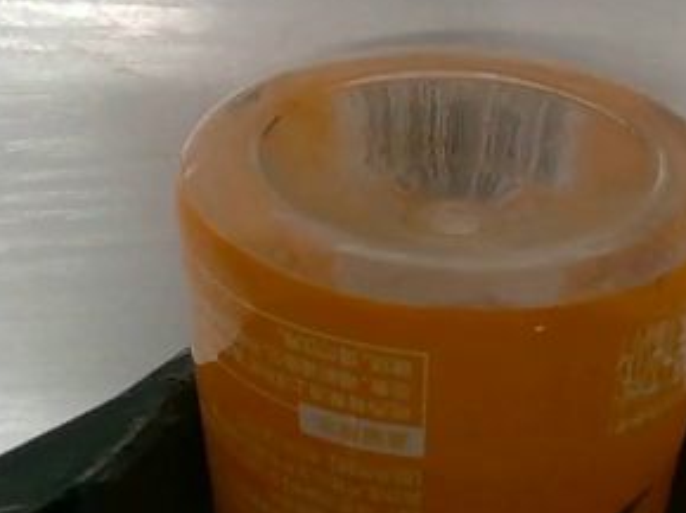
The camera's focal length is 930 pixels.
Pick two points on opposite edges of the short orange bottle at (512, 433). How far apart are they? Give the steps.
Actual size ≈ 5.3 cm
Edges: (204, 433), (684, 433)
Apparent size = 684 - 204 = 480 px
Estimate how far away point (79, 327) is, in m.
0.152
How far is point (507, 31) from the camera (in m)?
0.152
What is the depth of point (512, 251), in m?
0.088
